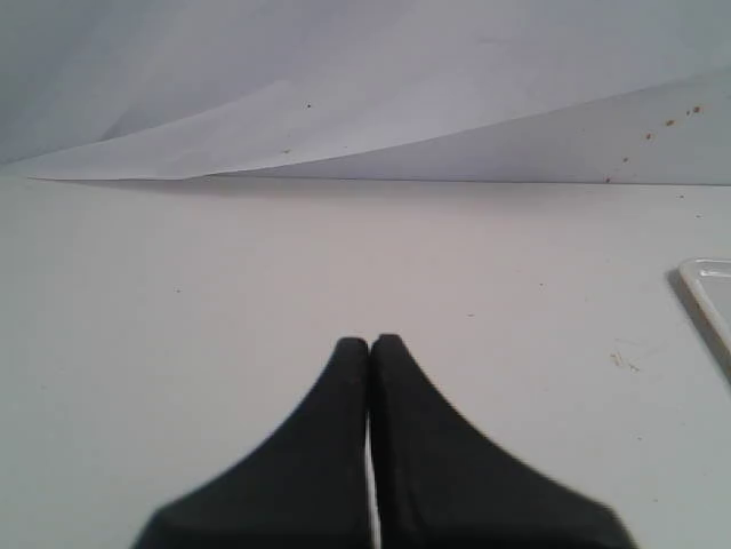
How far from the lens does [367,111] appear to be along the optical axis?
1.788 feet

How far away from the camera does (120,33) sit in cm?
52.3

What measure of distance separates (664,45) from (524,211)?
0.187m

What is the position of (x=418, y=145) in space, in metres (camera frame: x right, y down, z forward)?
(0.056, -0.105, 0.570)

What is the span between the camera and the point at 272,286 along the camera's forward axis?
0.423 m

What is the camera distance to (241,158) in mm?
579

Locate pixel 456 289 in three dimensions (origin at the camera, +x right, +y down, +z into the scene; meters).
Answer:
(0.070, 0.031, 0.421)

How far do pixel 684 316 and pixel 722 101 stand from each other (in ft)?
0.838

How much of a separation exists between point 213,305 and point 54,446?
5.31 inches

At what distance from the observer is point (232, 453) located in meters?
0.290

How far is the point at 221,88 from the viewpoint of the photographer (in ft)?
1.773

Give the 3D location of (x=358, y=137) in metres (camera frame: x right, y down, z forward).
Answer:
(-0.005, -0.111, 0.561)

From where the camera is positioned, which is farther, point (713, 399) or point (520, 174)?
point (520, 174)

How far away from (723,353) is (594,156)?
263 millimetres

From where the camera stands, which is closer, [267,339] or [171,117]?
[267,339]

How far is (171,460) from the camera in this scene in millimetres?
286

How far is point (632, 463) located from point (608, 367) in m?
0.072

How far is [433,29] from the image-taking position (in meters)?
0.501

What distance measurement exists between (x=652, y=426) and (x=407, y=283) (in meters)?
0.185

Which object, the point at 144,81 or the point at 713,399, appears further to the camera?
the point at 144,81

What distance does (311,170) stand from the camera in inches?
23.31
